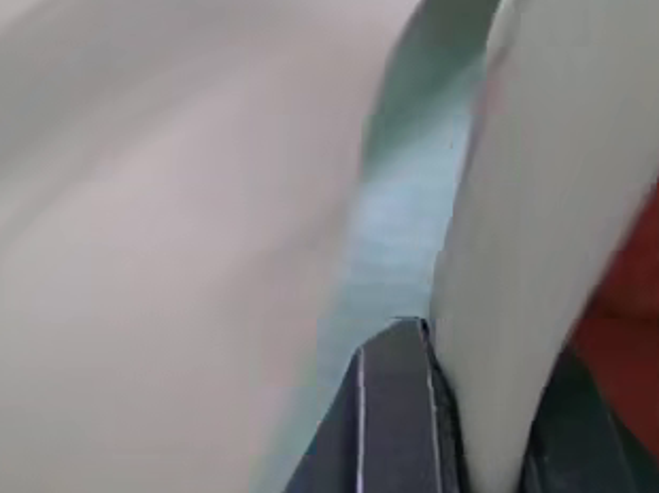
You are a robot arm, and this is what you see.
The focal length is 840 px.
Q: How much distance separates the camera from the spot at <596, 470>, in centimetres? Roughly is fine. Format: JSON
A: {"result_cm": 6}
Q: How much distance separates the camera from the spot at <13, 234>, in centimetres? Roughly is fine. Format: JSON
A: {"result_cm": 29}
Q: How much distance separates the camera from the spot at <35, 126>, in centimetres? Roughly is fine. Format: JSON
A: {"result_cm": 31}
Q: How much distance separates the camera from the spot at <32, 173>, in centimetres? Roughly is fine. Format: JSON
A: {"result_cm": 30}
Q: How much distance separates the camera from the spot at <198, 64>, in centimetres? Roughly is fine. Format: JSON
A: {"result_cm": 30}
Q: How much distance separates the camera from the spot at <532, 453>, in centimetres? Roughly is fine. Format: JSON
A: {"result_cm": 6}
